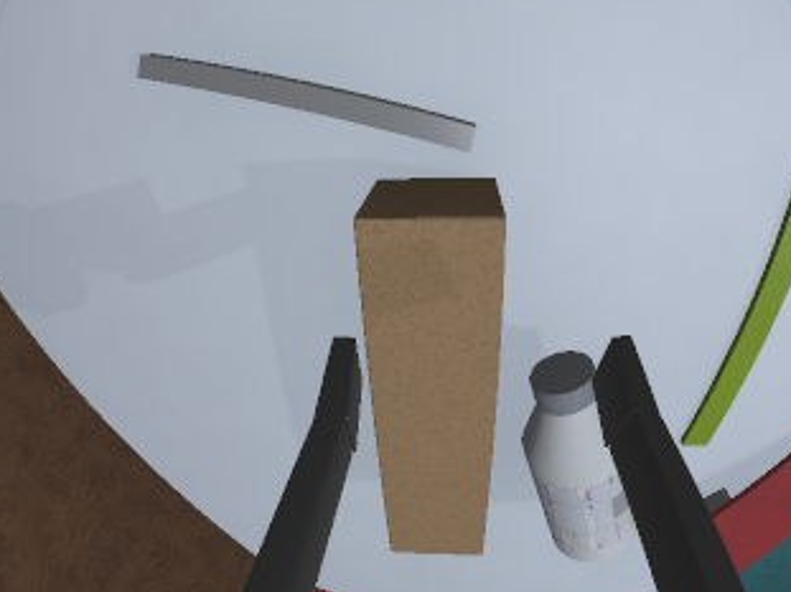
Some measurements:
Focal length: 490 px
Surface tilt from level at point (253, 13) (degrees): 0 deg
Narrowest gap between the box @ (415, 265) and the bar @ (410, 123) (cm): 1.3 cm
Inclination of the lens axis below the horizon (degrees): 61 deg
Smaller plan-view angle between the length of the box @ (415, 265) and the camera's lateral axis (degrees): 87 deg
